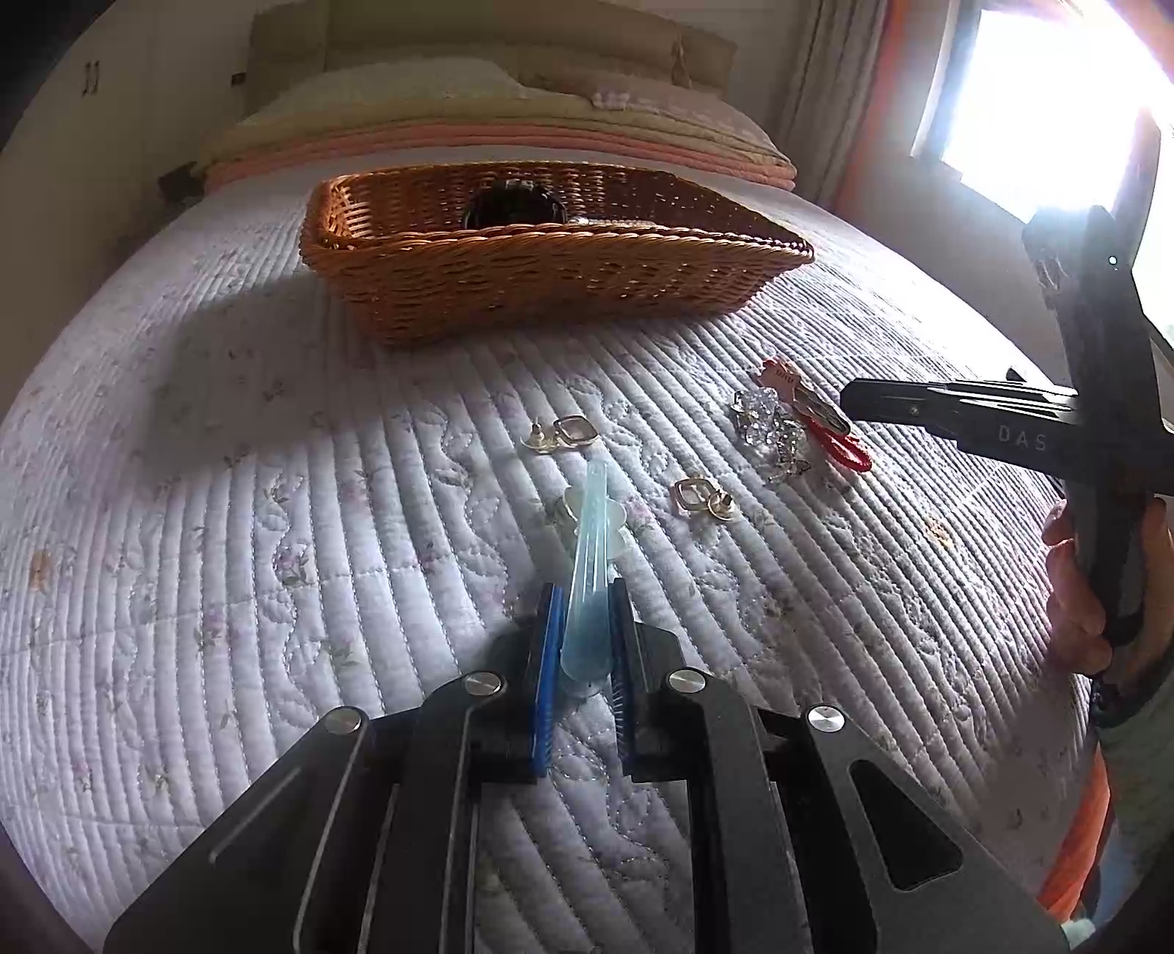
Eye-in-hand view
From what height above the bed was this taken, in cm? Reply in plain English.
The lens's height over the bed is 11.4 centimetres.

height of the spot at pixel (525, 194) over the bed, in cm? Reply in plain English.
Measured up from the bed, the spot at pixel (525, 194) is at 5.8 centimetres.

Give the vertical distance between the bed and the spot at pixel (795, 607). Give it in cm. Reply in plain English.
The spot at pixel (795, 607) is 0.0 centimetres above the bed.

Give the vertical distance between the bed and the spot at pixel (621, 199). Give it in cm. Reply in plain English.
Measured up from the bed, the spot at pixel (621, 199) is at 3.8 centimetres.

